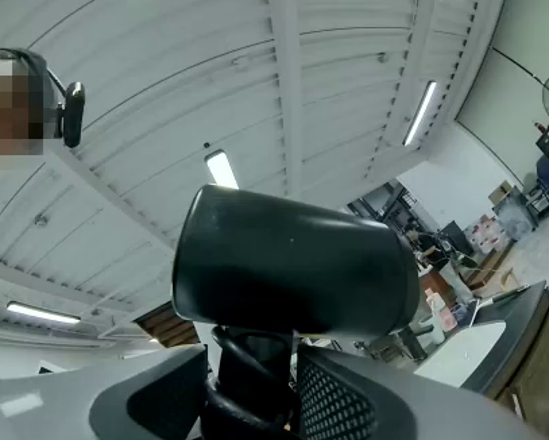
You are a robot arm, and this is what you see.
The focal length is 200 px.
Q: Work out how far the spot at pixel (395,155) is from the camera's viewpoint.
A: The spot at pixel (395,155) sits 3923 millimetres from the camera.
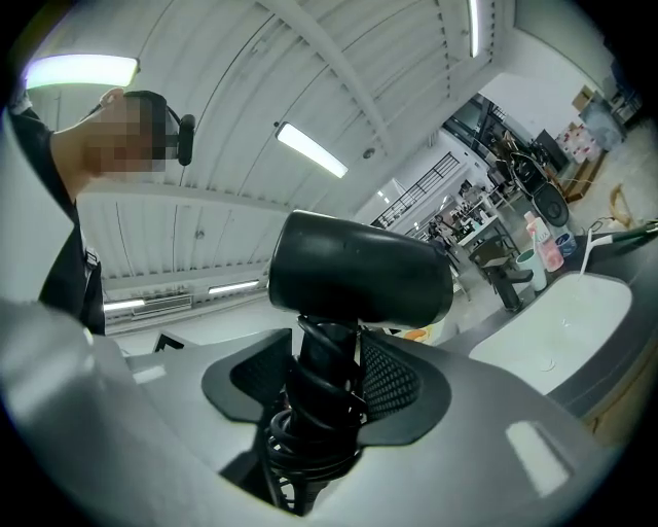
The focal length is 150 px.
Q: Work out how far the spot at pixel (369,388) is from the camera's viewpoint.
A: The spot at pixel (369,388) sits 75 millimetres from the camera.
